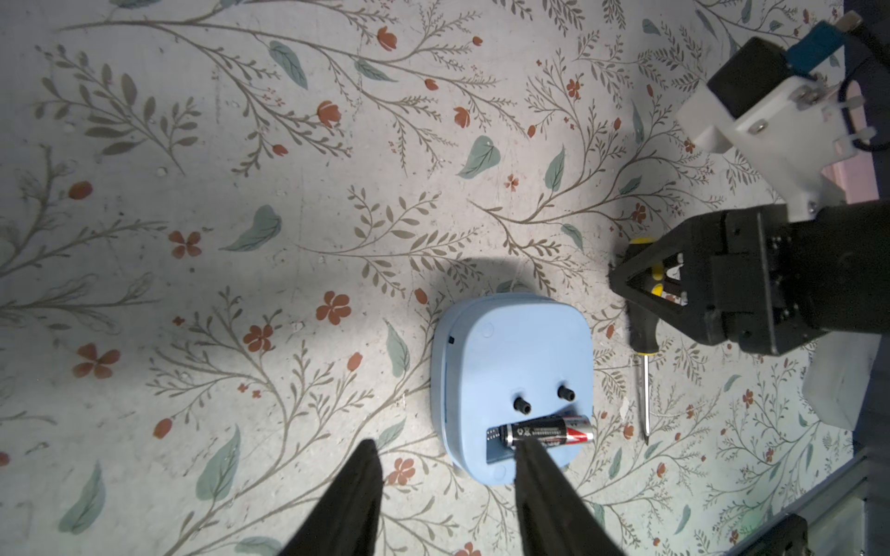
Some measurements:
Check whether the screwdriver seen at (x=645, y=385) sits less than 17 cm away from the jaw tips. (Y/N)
N.

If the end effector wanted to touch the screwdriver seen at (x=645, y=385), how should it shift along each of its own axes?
16.1 cm to the right / 9.7 cm down / 12.4 cm forward.

